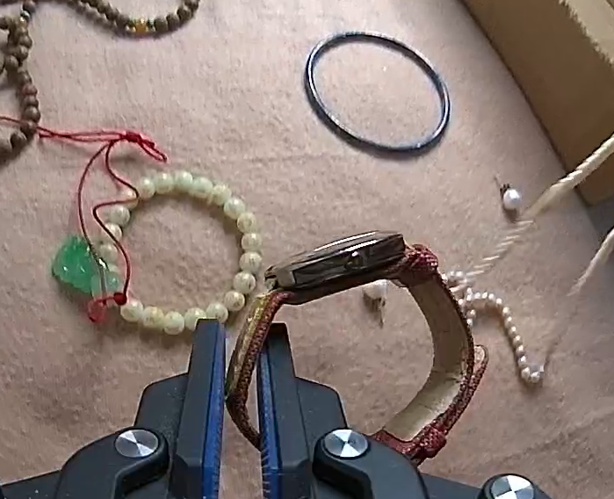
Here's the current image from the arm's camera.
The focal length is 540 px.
Prompt: Along the viewing direction, how far away is pixel (130, 126)? (Unit: cm) Just the number.
Response: 20.7

Prompt: In this picture, how far from the camera is pixel (330, 278)? (Unit: cm) Just the number.
Response: 11.5

Prompt: In this photo, does pixel (516, 128) lie less than 20 centimeters from the point the shot was taken from?
Response: nope

Prompt: Let me know the depth of pixel (211, 208). (Unit: cm) Just the number.
Response: 20.2

